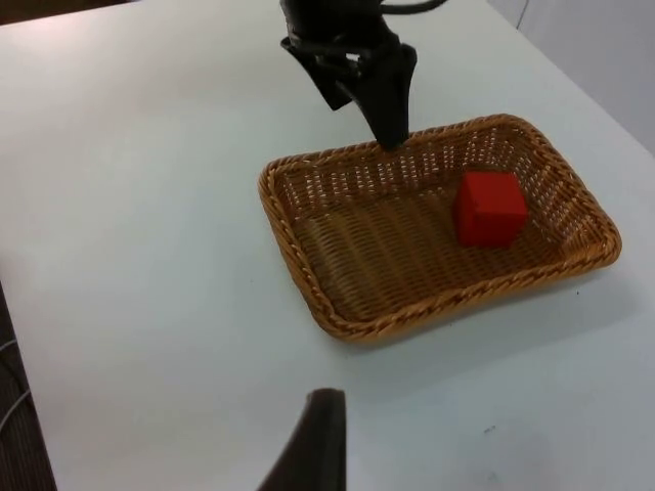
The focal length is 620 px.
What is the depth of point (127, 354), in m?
0.506
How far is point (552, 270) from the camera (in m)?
0.527
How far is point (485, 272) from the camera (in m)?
0.577
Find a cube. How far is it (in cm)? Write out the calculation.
Pixel: (491, 208)
Endpoints: (489, 248), (492, 172)
Span in the image = sqrt((492 - 489)^2 + (248 - 172)^2) = 76 px
True span: about 7.0 cm
Distance from the camera = focal length * true span / span in the image = 620 * 7.0 / 76 = 57.1 cm
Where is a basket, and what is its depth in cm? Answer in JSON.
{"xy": [308, 277], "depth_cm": 49.6}
